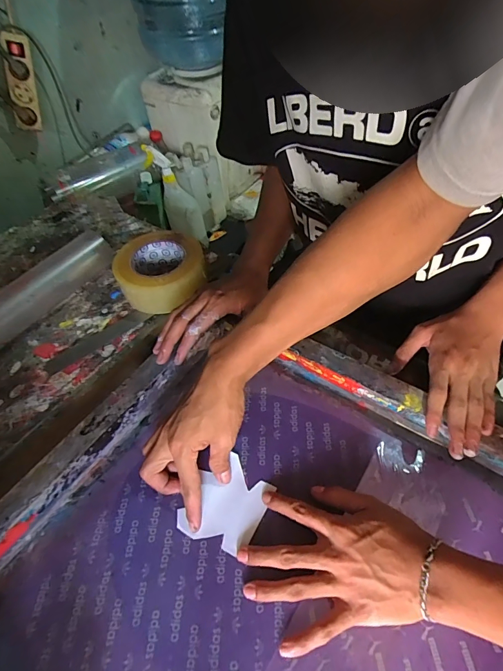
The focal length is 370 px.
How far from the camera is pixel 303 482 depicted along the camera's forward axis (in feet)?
1.260

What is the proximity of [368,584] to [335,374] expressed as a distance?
204mm

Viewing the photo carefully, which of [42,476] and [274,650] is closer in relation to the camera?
[274,650]

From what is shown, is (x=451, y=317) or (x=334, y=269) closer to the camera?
(x=334, y=269)

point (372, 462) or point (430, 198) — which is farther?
point (372, 462)

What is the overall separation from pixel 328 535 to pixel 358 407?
0.154 metres

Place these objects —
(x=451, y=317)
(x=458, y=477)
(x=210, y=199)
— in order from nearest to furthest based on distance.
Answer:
(x=458, y=477)
(x=451, y=317)
(x=210, y=199)

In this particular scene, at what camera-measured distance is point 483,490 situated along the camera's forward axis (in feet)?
1.202

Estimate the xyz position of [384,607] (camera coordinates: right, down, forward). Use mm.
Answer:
(110, 225, 297)

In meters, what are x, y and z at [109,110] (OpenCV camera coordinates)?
(-0.348, -0.554, 0.930)

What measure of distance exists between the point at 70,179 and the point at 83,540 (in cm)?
71.7

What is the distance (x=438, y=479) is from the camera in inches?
14.86

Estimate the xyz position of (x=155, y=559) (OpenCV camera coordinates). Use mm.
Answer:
(-90, 211, 347)

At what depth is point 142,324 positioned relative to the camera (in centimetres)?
52.6

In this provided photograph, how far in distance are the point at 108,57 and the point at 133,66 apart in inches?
2.35

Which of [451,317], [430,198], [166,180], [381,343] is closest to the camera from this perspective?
[430,198]

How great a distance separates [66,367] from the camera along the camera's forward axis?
48.3 cm

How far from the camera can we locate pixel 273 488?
0.381 m

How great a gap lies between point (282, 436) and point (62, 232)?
0.516 metres

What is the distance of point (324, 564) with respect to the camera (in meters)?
0.316

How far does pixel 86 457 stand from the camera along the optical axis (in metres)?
0.381

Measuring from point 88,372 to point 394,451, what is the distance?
384 mm

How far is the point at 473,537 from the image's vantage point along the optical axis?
342mm
